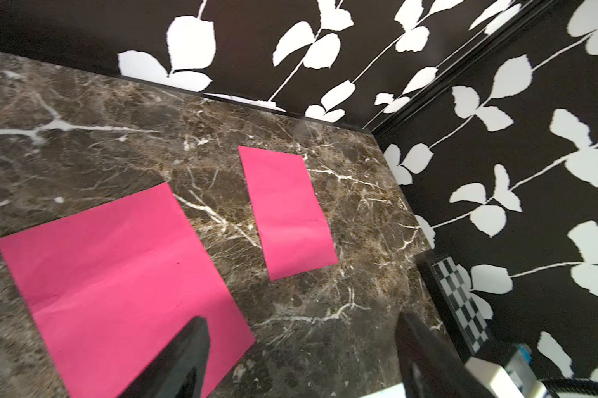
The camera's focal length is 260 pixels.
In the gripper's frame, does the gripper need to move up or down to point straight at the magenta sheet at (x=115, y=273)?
Move the gripper down.
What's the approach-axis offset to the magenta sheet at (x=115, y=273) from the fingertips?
Roughly 4.9 inches ahead of the tips.
